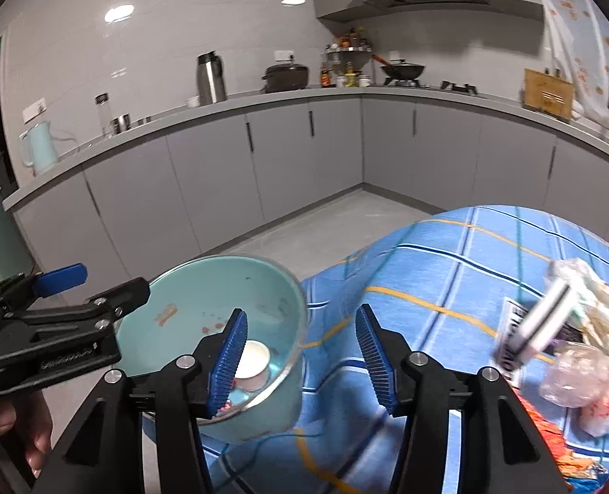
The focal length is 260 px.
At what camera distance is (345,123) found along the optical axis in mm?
1503

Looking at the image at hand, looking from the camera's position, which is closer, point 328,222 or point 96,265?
point 96,265

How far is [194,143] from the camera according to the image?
998 mm

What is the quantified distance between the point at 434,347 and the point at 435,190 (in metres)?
1.48

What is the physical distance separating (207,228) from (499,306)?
1.25m

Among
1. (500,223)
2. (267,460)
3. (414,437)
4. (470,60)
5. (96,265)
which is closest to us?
(414,437)

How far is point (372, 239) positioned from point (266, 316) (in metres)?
1.12

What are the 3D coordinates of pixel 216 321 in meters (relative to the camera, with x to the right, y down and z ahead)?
(-0.136, 0.117, 0.372)

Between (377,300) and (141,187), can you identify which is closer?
(377,300)

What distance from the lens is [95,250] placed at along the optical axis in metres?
0.87

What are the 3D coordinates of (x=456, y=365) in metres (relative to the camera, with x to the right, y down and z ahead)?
(0.111, 0.086, 0.149)

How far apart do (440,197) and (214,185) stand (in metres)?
1.28

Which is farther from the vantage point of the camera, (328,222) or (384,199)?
(384,199)

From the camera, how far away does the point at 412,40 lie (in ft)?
4.52

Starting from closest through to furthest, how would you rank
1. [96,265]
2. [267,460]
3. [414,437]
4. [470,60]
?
[414,437]
[267,460]
[96,265]
[470,60]

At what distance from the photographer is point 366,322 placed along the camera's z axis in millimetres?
103

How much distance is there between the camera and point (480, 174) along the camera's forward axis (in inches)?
43.62

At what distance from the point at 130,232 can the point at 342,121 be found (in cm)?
135.4

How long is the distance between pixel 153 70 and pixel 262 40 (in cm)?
81.5

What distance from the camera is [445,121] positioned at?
112.8 cm

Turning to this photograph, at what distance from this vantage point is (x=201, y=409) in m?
0.06

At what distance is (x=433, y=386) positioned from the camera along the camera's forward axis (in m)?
0.06

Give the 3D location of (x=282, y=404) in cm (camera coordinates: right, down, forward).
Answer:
(-2.0, 14.8, 21.0)
